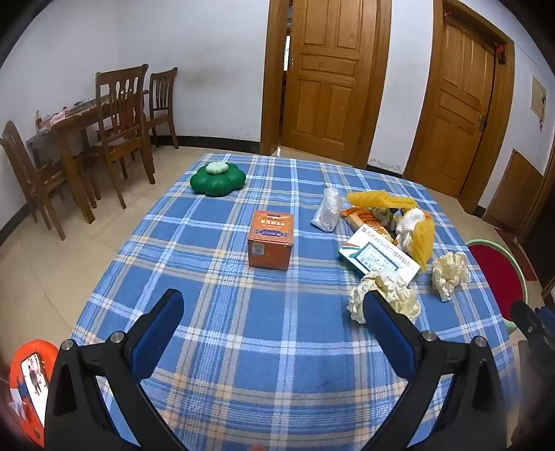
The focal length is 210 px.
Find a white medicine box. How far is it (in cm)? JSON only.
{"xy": [377, 256], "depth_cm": 21.7}
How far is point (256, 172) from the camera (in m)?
0.41
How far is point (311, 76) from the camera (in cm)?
159.3
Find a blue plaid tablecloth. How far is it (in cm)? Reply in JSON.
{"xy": [242, 347], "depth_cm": 16.3}
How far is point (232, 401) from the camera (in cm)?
12.5
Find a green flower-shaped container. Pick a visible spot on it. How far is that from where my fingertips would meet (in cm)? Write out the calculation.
Where the fingertips would meet: at (274, 285), depth: about 13.1 cm
Green flower-shaped container: at (218, 180), depth: about 32.8 cm
Forward = object depth - fingertip depth = 32.8 - 13.1 = 19.7 cm
Right of the fingertips: about -9.1 cm
Down from the fingertips: about -11.4 cm
Distance = sqrt(forward^2 + right^2 + down^2) = sqrt(19.7^2 + (-9.1)^2 + (-11.4)^2) = 24.5 cm
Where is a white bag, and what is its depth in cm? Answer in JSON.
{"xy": [327, 210], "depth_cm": 27.1}
